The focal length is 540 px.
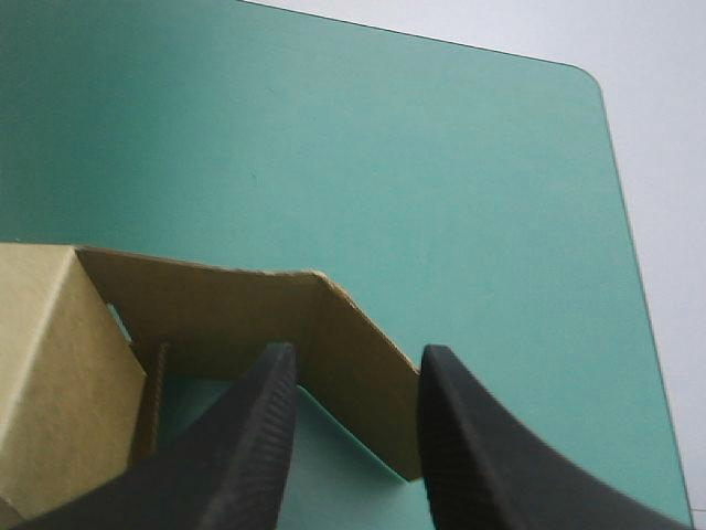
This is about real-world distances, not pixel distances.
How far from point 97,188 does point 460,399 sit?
0.423 m

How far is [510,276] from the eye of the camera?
471 mm

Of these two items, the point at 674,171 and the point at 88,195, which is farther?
the point at 674,171

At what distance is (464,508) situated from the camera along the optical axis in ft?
0.271

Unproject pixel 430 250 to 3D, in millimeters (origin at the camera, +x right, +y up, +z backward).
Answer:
(68, -10, -471)

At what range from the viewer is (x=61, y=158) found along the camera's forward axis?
452 mm

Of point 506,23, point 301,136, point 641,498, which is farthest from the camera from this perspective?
point 506,23

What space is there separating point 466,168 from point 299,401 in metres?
0.268

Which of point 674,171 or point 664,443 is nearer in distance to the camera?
point 664,443

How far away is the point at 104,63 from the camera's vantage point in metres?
0.503

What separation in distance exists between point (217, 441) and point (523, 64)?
603mm

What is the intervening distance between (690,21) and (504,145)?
0.356 m

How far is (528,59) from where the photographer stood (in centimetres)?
60.7

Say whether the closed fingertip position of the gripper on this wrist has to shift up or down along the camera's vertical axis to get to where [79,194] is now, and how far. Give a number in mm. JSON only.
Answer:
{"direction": "up", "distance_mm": 67}

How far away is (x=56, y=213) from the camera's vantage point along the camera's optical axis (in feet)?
1.409

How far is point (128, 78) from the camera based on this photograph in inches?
19.67

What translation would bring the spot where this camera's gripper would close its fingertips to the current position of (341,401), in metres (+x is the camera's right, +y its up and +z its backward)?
(-0.008, -0.074, -0.236)

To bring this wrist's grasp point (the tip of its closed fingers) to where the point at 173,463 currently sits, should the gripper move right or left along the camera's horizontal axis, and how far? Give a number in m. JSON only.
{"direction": "left", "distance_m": 0.026}

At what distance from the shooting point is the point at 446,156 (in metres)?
0.523

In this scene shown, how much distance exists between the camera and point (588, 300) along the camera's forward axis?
471mm

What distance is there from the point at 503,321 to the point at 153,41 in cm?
41.2

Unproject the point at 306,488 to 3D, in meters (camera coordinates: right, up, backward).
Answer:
(-0.030, -0.166, -0.366)

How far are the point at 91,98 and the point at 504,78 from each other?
40.9 centimetres

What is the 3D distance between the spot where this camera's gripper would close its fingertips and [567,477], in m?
0.057

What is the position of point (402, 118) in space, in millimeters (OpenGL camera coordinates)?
(49, 118, -536)

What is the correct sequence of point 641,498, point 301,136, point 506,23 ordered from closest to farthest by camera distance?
1. point 641,498
2. point 301,136
3. point 506,23

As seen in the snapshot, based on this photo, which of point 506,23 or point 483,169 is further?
point 506,23
